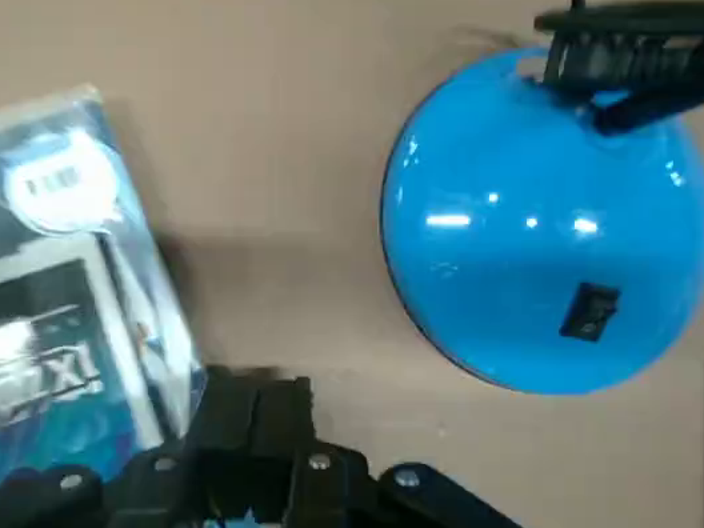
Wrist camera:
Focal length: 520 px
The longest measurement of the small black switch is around 21 mm.
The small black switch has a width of 15 mm.
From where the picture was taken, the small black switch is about 185 mm away.
